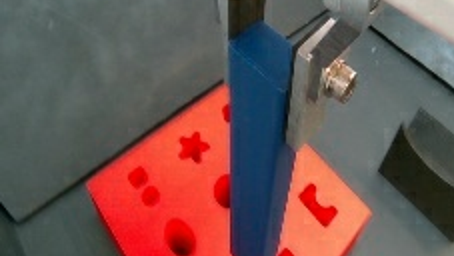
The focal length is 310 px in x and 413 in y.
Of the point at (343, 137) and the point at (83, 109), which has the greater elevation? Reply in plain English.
The point at (83, 109) is higher.
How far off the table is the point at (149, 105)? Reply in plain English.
It's 2.5 cm up.
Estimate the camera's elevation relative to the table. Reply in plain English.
It's 34.2 cm up.
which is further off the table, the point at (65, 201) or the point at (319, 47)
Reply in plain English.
The point at (319, 47) is higher.
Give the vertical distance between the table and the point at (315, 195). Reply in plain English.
Its height is 4.4 cm.
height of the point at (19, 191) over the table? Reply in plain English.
Its height is 2.4 cm.
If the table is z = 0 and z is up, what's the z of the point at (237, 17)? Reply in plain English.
It's 26.8 cm up.
